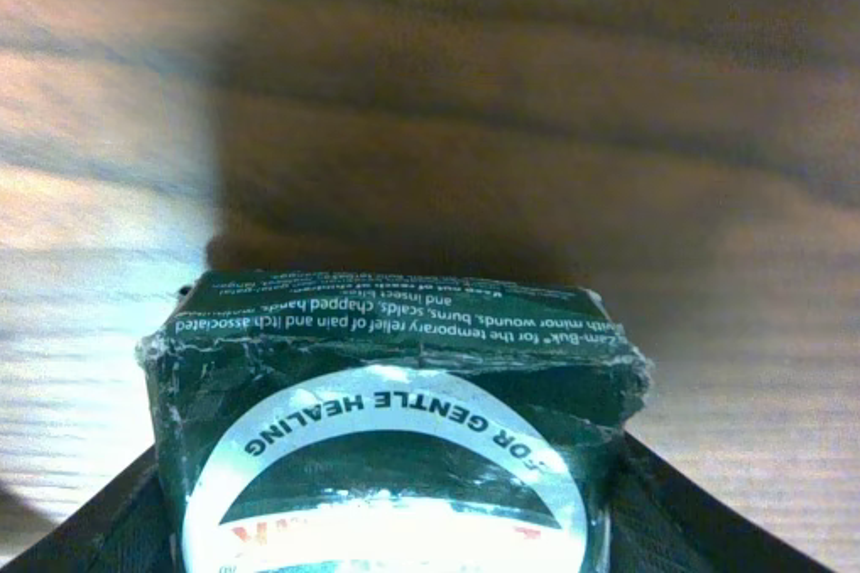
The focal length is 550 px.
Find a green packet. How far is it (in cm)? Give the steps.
Position in the image: (392, 411)
Edge pixels: (154, 422), (624, 422)
Span in the image = 624 - 154 = 470 px
True span ≈ 6.0 cm
Depth = focal length * true span / span in the image = 550 * 6.0 / 470 = 7.0 cm
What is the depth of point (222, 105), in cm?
7.8
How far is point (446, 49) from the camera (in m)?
0.075
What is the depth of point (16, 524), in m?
0.110
